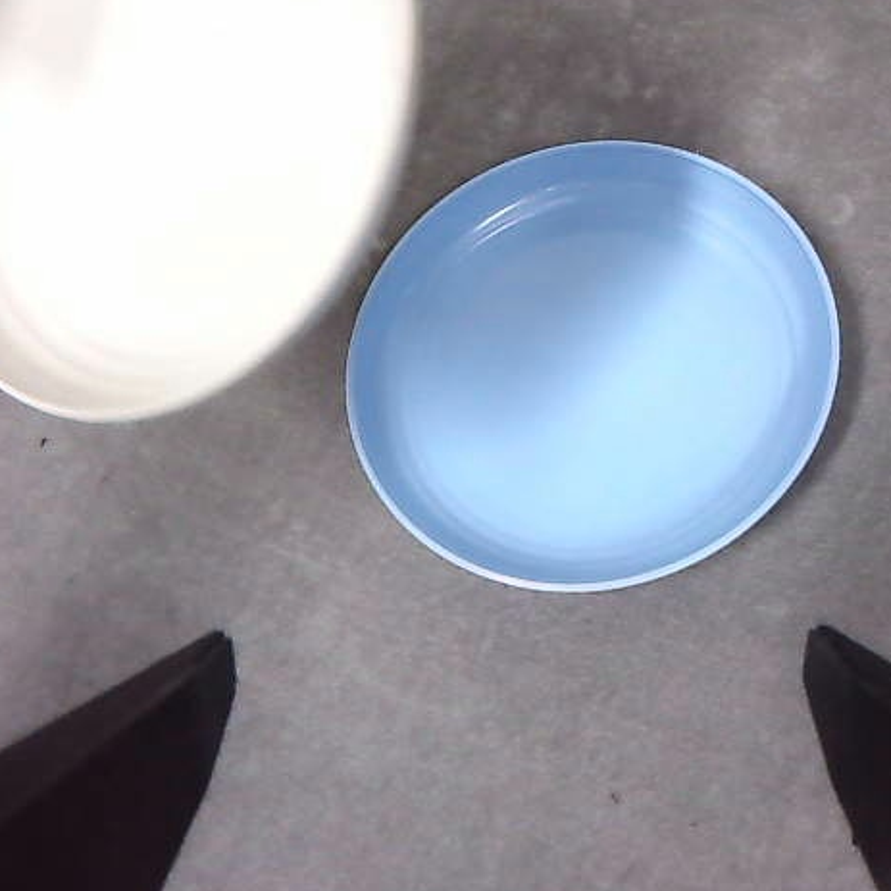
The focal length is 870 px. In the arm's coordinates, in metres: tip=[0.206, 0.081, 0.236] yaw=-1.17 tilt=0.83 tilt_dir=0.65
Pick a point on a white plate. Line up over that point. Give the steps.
White plate: pixel (139, 183)
Where the gripper would land: (676, 774)
Offset right in the image ≈ -0.158 m
Offset up in the image ≈ 0.185 m
Image right, in the arm's axes = (cos(yaw), sin(yaw)) = (cos(-1.17), sin(-1.17)) = (0.390, -0.921)
Image up, in the arm's axes = (-sin(yaw), cos(yaw)) = (0.921, 0.390)
Move = offset right × image right + offset up × image up = -0.158 × (0.390, -0.921) + 0.185 × (0.921, 0.390) = (0.109, 0.218) m
New position = tip + move = (0.206, 0.081) + (0.109, 0.218) = (0.315, 0.299) m
Distance to move = √(0.109² + 0.218²) = 0.244 m
Lined up before the move (within 0.02 m)? 0.244 ≥ 0.02, so no
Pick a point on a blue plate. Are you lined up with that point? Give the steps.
Blue plate: pixel (595, 366)
Where the gripper would land: (676, 774)
Offset right in the image ≈ -0.021 m
Offset up in the image ≈ 0.163 m
Image right, in the arm's axes = (cos(yaw), sin(yaw)) = (cos(-1.17), sin(-1.17)) = (0.390, -0.921)
Image up, in the arm's axes = (-sin(yaw), cos(yaw)) = (0.921, 0.390)
Move = offset right × image right + offset up × image up = -0.021 × (0.390, -0.921) + 0.163 × (0.921, 0.390) = (0.142, 0.083) m
New position = tip + move = (0.206, 0.081) + (0.142, 0.083) = (0.348, 0.164) m
Distance to move = √(0.142² + 0.083²) = 0.164 m
Lined up (within 0.02 m)? 0.164 ≥ 0.02, so no
